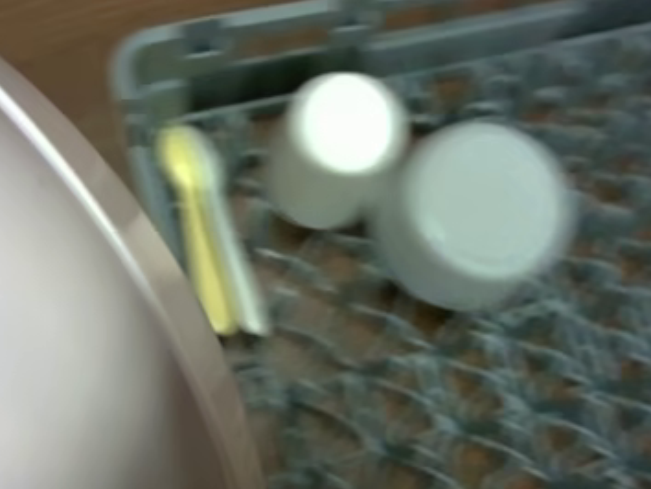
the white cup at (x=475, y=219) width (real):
4.5 inches
